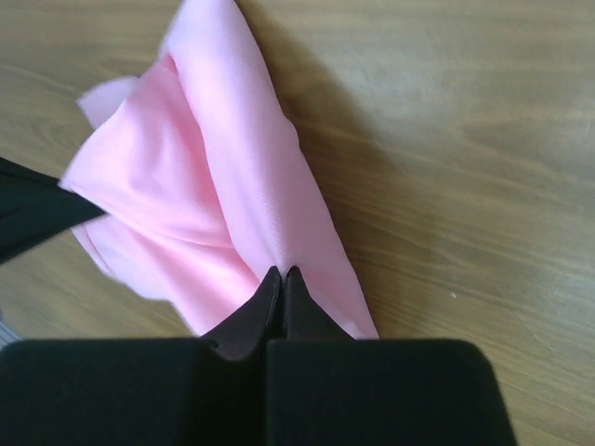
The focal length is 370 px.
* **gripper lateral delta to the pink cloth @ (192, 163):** 5.8 cm to the left
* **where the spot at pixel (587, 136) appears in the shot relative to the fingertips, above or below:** above
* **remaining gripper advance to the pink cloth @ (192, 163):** 9.0 cm
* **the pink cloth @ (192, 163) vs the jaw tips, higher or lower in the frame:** higher
